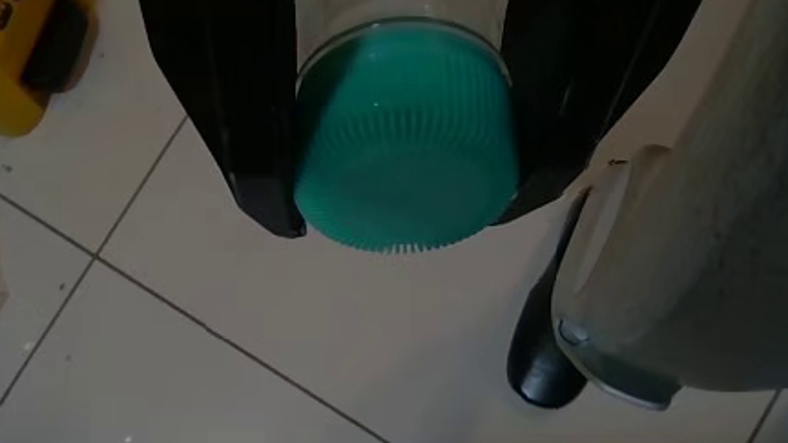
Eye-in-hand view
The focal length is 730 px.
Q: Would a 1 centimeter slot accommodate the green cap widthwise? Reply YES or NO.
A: NO
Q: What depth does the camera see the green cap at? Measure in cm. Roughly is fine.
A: about 8 centimeters
